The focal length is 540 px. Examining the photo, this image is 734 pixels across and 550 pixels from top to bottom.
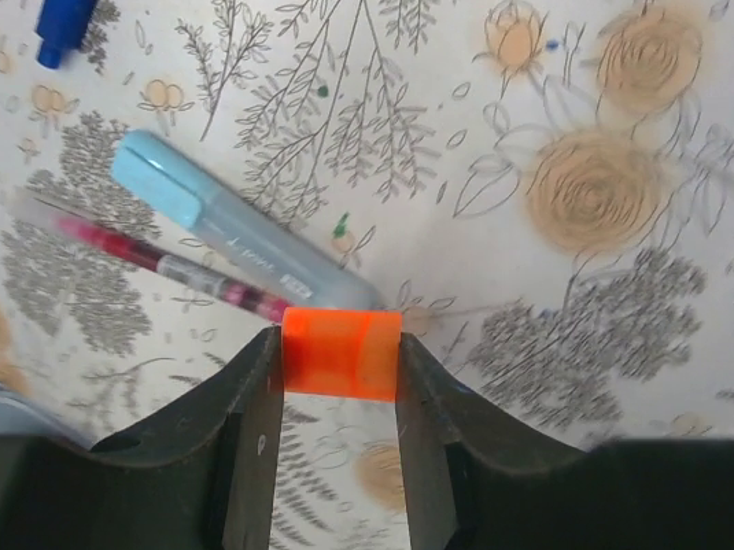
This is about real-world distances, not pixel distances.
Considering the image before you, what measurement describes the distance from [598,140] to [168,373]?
0.700 ft

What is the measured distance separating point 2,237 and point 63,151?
6.9cm

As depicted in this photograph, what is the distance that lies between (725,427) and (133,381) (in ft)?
0.846

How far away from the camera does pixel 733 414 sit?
0.189 m

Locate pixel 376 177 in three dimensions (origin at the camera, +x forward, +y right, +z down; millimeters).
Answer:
(194, 3, -35)

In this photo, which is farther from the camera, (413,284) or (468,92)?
(413,284)

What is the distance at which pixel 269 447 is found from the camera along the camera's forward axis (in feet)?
0.376

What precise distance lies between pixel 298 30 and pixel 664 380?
6.93 inches

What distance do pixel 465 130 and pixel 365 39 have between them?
0.148ft

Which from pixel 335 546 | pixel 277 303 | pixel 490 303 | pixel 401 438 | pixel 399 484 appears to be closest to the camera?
pixel 401 438

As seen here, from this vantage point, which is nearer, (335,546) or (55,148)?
(55,148)

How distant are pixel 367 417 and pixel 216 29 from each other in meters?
0.166

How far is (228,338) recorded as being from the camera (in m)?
0.241

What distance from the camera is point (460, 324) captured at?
0.206 m

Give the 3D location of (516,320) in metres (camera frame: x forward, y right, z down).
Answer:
(0.199, 0.055, 0.017)

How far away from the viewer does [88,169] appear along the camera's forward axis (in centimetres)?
23.0

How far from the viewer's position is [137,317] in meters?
0.254

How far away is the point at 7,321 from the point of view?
28.4 centimetres

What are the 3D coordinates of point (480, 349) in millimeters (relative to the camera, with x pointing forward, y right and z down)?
(207, 43, 28)

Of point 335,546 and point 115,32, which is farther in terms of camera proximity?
point 335,546

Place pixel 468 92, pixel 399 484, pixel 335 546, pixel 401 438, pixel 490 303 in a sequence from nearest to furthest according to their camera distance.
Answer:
pixel 401 438 → pixel 468 92 → pixel 490 303 → pixel 399 484 → pixel 335 546

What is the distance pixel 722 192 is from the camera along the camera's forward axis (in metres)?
0.165

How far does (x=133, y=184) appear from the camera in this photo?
205 millimetres
